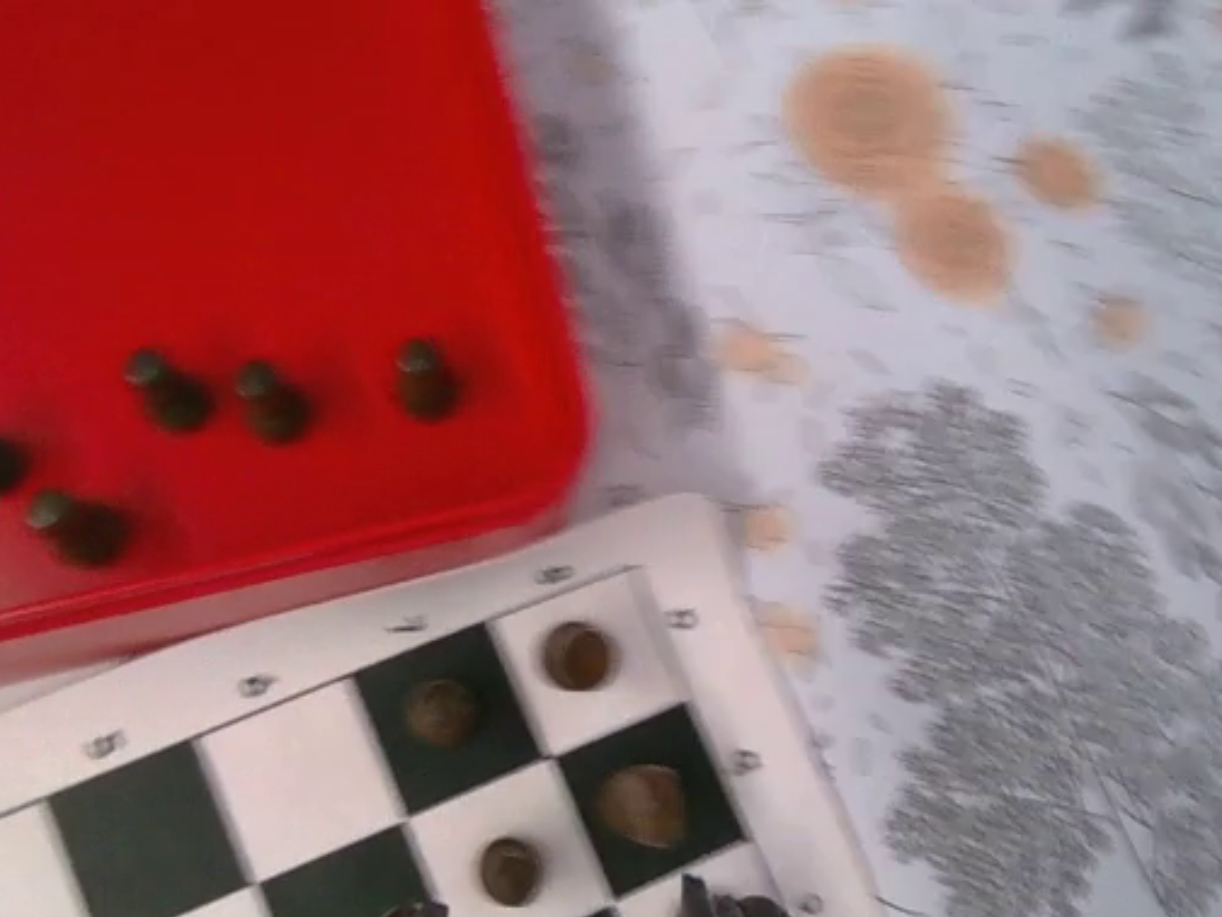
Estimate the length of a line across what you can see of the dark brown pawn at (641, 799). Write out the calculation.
Actual size ≈ 1.7 cm
Endpoints: (641, 765), (641, 843)
Size in pixels = 843 − 765 = 78 px
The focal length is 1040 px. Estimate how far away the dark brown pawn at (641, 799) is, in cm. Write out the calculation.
Depth = focal length × actual size ÷ size in pixels = 1040 × 1.7 ÷ 78 = 22.7 cm
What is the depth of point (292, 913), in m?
0.238
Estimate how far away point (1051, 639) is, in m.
0.268
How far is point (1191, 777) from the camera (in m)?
0.265
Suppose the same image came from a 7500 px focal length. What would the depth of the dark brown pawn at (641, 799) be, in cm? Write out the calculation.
Depth = focal length × actual size ÷ size in pixels = 7500 × 1.7 ÷ 78 = 163.5 cm
